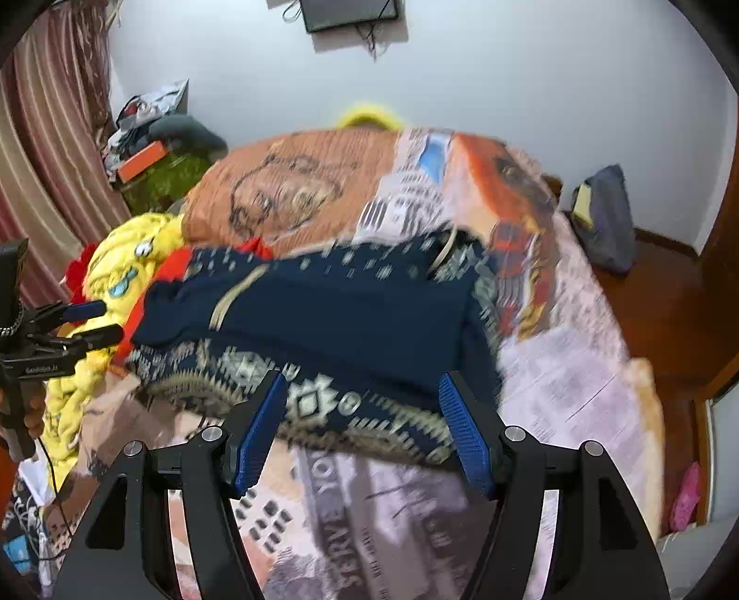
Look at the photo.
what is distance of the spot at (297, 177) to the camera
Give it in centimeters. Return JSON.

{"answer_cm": 52.7}

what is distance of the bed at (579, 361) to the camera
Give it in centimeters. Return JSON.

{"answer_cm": 22.8}

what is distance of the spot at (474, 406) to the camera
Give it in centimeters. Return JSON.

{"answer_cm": 8.9}

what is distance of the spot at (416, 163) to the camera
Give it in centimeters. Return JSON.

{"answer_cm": 45.1}

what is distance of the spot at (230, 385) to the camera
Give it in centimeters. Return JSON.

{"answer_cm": 19.3}

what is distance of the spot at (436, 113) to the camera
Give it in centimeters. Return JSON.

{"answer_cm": 105.1}

